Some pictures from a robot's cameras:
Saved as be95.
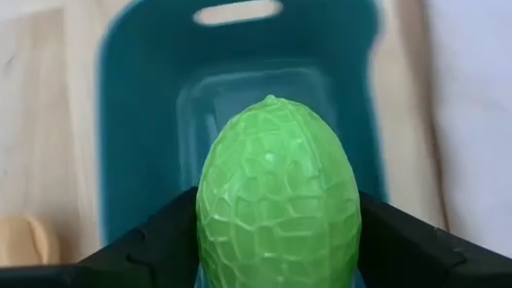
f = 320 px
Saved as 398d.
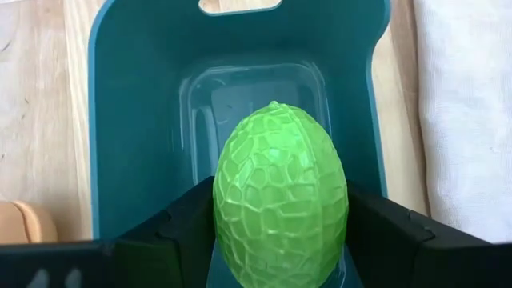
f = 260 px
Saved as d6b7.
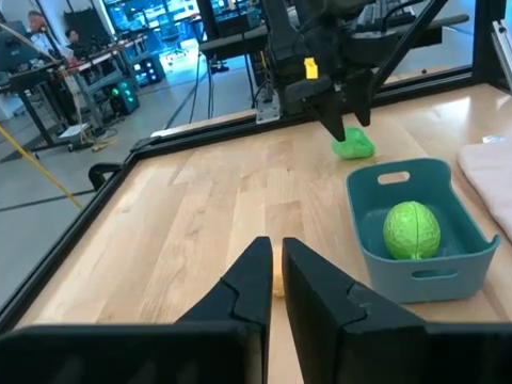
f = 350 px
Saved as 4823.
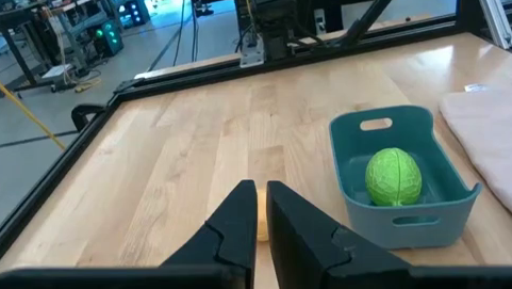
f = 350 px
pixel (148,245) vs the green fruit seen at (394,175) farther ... Pixel (148,245)
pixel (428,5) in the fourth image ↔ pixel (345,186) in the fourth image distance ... 75.0 centimeters
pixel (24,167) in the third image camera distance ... 398.8 centimeters
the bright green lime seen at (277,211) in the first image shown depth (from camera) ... 7.4 centimeters
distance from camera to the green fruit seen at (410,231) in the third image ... 30.9 centimeters
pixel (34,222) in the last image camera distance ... 44.4 centimeters
